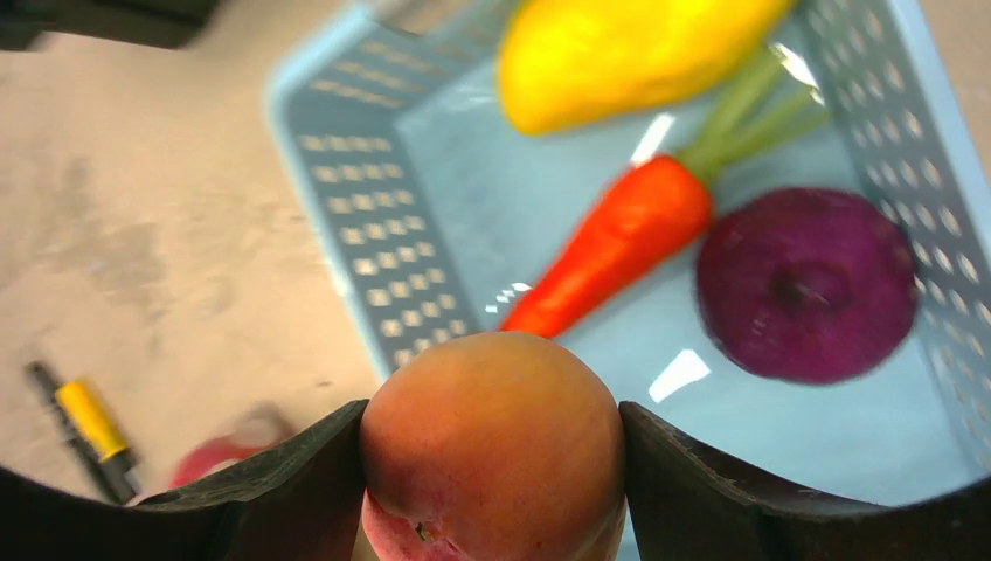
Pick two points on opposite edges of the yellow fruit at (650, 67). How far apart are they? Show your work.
Physical size ≈ 9.0 cm
Edges: (500, 67), (737, 67)
Size in pixels = 737 - 500 = 237 px
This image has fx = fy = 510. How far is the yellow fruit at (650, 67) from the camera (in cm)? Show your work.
Depth = focal length × physical size / size in pixels = 510 × 9.0 / 237 = 19.4 cm
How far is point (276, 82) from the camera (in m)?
0.208
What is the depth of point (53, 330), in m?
0.472
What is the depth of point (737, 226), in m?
0.191
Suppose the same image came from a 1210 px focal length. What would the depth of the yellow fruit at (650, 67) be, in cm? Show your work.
Depth = focal length × physical size / size in pixels = 1210 × 9.0 / 237 = 45.9 cm
